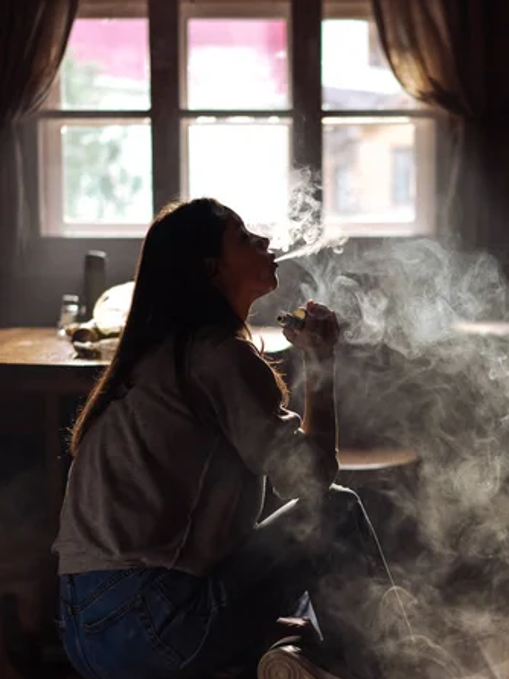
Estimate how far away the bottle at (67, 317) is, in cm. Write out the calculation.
Edges: (71, 294), (65, 334)
Real size ≈ 15.0 cm
Size in the image = sqrt((71 - 65)^2 + (334 - 294)^2) = 40 px
Focal length ≈ 1130 px
Depth = focal length * real size / size in the image = 1130 * 15.0 / 40 = 423.8 cm
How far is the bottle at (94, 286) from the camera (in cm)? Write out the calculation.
Edges: (91, 250), (88, 320)
Real size ≈ 26.1 cm
Size in the image = sqrt((91 - 88)^2 + (320 - 250)^2) = 70 px
Depth = focal length * real size / size in the image = 1130 * 26.1 / 70 = 421.3 cm
